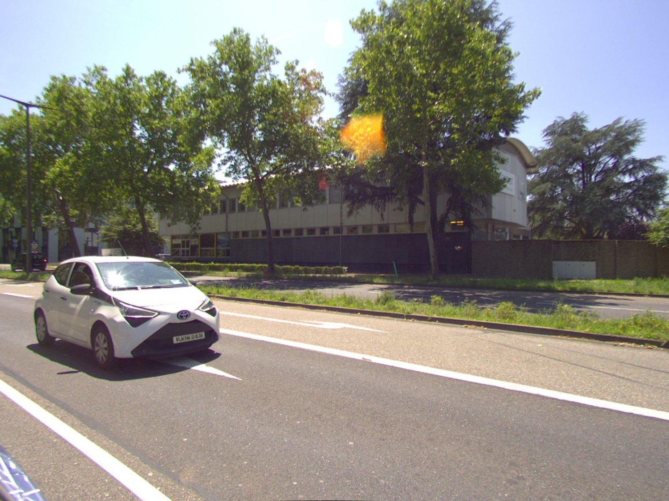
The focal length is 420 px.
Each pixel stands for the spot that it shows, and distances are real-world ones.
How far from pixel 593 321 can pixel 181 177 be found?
3387 cm

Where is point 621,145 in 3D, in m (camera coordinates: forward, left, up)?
(45.38, -30.91, 11.00)

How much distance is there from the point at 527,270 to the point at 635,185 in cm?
3422

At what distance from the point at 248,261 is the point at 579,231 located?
4031cm

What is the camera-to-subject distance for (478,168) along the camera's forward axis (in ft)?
57.3

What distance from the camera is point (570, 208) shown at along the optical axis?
4592cm

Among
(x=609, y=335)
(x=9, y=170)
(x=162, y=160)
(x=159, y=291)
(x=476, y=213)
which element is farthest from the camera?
(x=9, y=170)

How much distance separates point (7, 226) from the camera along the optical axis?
2454 inches

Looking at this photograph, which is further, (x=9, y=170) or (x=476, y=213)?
(x=9, y=170)

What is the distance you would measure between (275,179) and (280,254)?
12.7m

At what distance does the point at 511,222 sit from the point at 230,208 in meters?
27.7

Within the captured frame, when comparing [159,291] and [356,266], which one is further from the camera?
[356,266]

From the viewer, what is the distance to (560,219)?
47.3 metres

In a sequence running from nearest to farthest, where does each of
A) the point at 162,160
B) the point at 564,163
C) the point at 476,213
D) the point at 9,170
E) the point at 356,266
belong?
the point at 476,213 → the point at 162,160 → the point at 356,266 → the point at 9,170 → the point at 564,163

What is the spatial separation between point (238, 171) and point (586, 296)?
72.9ft

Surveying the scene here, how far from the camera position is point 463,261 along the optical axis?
95.2 ft

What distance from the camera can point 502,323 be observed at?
26.4 feet

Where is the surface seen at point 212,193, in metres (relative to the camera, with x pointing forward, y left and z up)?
(35.73, 10.55, 4.81)

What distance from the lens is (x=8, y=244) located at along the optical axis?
2728 inches

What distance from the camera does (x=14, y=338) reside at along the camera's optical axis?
291 inches

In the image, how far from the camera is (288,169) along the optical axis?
84.1 feet

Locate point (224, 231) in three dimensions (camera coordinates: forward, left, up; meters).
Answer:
(44.05, 11.68, 1.92)

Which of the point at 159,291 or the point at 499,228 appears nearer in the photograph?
the point at 159,291
